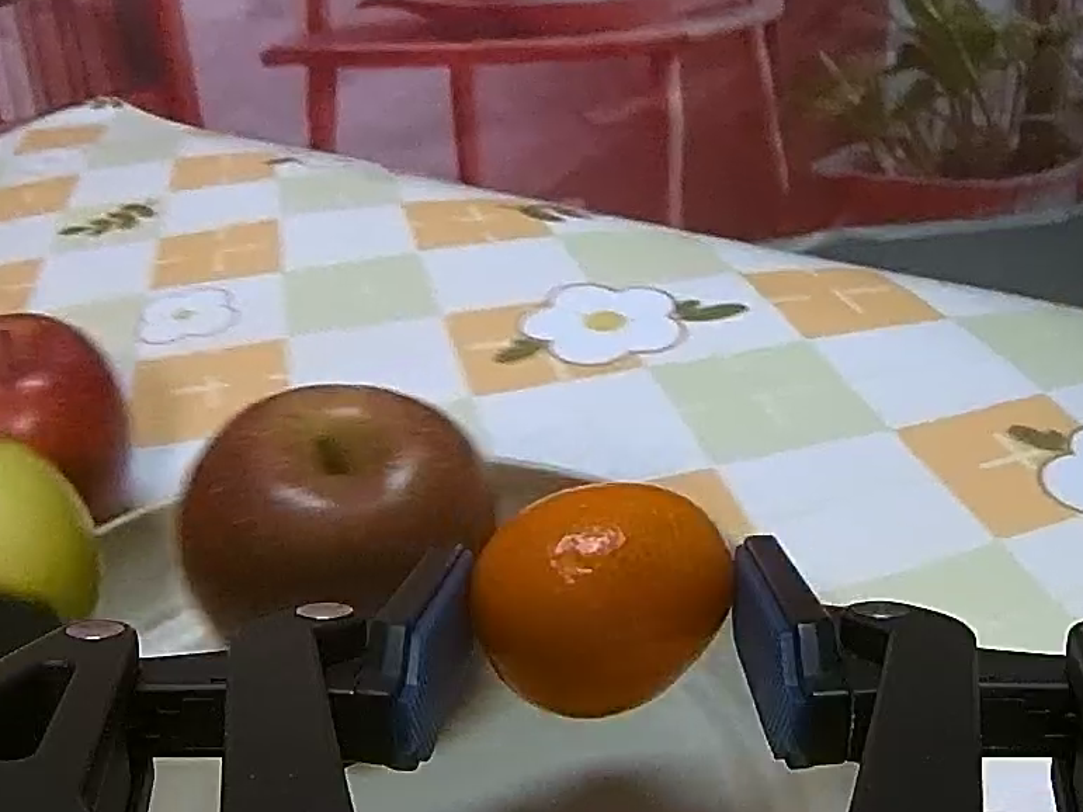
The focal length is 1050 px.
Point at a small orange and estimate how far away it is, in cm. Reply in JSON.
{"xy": [600, 587], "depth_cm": 13.3}
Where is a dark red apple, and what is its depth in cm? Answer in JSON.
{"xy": [23, 378], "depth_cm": 23.2}
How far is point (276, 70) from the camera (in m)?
0.85
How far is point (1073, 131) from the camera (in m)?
1.06
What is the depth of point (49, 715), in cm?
7.7
